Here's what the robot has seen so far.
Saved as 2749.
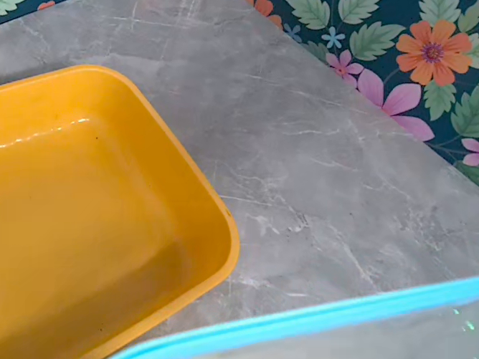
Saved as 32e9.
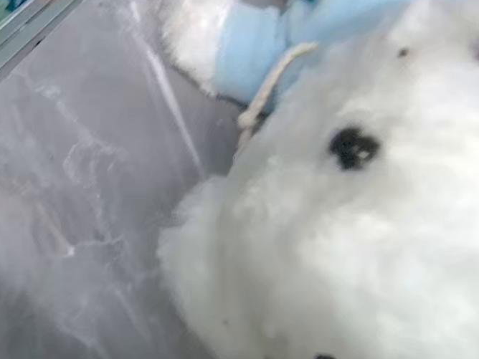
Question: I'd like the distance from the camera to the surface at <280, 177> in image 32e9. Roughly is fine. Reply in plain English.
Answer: The depth at the surface at <280, 177> in image 32e9 is 6in.

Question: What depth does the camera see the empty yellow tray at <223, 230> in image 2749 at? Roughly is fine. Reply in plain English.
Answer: The empty yellow tray at <223, 230> in image 2749 is at a depth of 18in.

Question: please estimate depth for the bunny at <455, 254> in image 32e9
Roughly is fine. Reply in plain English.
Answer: Relative to the camera, the bunny at <455, 254> in image 32e9 sits at a depth of 5in.

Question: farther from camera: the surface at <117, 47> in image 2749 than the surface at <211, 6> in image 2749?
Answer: no

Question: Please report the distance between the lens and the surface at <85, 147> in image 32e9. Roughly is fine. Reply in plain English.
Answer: The surface at <85, 147> in image 32e9 sits 9in from the camera.

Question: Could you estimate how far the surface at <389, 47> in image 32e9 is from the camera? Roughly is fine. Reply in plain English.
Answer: Looking through the camera, the surface at <389, 47> in image 32e9 is about 6in away.

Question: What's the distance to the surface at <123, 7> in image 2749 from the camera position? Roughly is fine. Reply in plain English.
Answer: The image puts the surface at <123, 7> in image 2749 at a depth of 27in.

